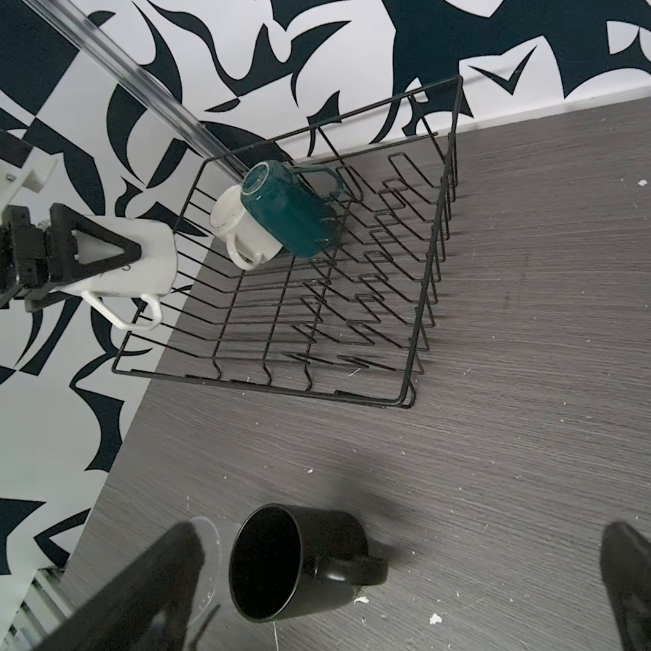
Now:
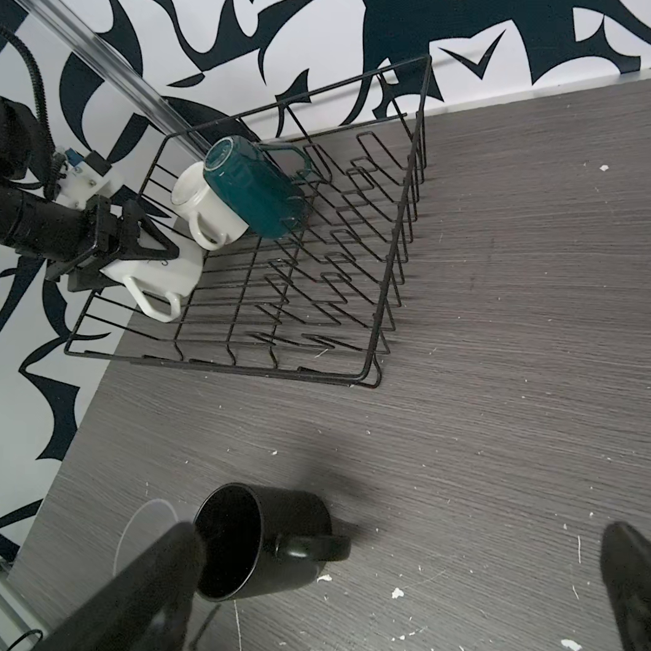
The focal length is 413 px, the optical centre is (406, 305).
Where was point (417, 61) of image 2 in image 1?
[448, 82]
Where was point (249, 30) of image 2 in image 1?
[282, 56]
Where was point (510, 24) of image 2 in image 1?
[541, 40]
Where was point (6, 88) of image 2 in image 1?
[59, 120]
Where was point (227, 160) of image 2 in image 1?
[263, 185]
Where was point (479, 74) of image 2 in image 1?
[509, 90]
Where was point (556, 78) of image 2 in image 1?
[589, 91]
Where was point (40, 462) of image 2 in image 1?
[89, 473]
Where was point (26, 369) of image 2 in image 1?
[76, 384]
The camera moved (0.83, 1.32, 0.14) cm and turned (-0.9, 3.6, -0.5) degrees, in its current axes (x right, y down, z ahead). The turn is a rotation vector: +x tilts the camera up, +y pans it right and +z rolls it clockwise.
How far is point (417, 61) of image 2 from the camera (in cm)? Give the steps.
In image 1: (448, 82)
Lens distortion: small, but non-square pixels can throw off triangulation
Estimated depth ≈ 54.5 cm
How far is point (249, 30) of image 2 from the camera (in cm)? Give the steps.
In image 1: (282, 56)
Lens distortion: small, but non-square pixels can throw off triangulation
Estimated depth ≈ 58.6 cm
